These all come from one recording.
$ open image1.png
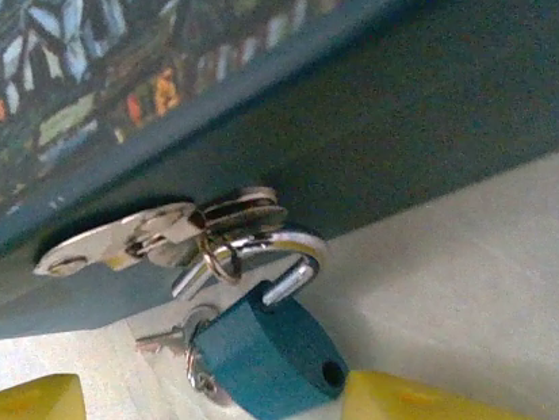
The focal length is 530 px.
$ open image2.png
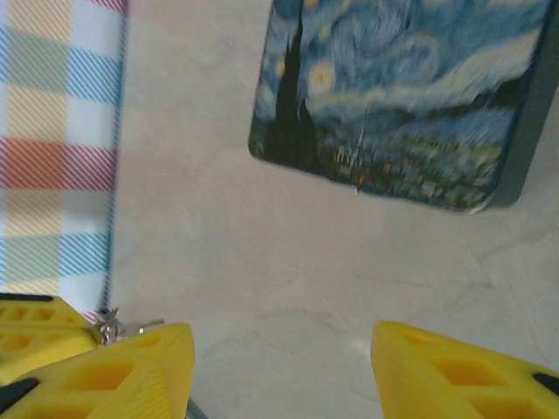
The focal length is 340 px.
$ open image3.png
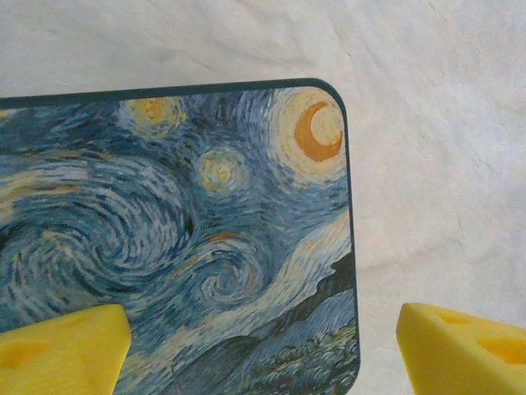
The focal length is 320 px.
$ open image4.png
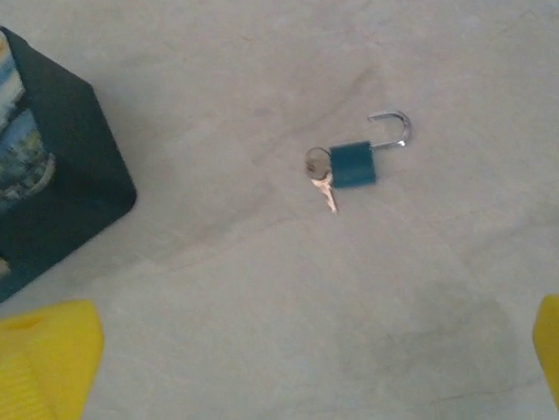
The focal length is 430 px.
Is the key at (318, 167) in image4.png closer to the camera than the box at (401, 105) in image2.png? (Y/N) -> N
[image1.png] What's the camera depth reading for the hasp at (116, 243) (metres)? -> 0.060 m
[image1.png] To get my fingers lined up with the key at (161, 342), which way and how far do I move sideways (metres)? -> Left by 0.012 m
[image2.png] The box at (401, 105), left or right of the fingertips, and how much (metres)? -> Right by 0.065 m
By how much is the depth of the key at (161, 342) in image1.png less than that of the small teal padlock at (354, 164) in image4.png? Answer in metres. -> 0.114 m
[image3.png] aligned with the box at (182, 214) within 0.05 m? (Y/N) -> Y
